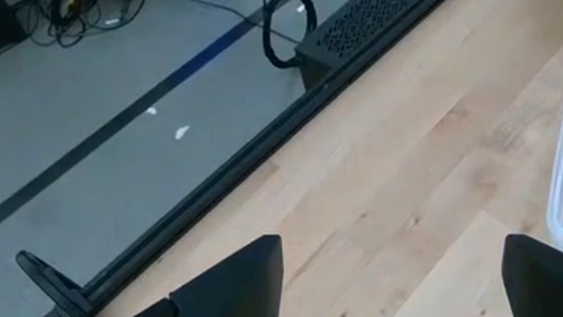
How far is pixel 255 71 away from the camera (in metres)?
1.96

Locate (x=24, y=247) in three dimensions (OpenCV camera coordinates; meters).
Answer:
(-0.826, 0.293, 1.709)

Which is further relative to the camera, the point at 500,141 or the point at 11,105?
the point at 11,105

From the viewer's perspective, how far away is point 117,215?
5.567ft

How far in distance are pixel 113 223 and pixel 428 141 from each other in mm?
1400

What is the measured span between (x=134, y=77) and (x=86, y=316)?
1.76m

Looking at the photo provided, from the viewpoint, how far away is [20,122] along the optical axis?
2.09 m

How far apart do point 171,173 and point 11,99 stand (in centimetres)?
89.3

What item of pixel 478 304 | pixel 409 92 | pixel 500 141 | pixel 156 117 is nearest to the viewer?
pixel 478 304

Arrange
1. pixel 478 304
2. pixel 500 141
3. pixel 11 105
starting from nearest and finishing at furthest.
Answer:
pixel 478 304
pixel 500 141
pixel 11 105

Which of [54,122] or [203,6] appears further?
[203,6]

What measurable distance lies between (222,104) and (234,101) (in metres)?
0.05

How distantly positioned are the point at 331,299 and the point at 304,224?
0.08m

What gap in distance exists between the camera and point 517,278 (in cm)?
9.3

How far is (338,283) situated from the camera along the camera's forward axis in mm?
427

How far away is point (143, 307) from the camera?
461 mm

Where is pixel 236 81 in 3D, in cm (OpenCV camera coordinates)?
(-16.5, -29.5, 194.6)

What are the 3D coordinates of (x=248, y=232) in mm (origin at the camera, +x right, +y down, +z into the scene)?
(-30, 72, 481)

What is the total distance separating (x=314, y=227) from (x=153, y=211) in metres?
1.29

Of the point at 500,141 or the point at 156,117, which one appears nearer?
the point at 500,141

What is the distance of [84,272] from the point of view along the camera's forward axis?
1.59m

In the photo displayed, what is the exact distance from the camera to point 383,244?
1.438 feet

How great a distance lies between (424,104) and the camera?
20.50 inches
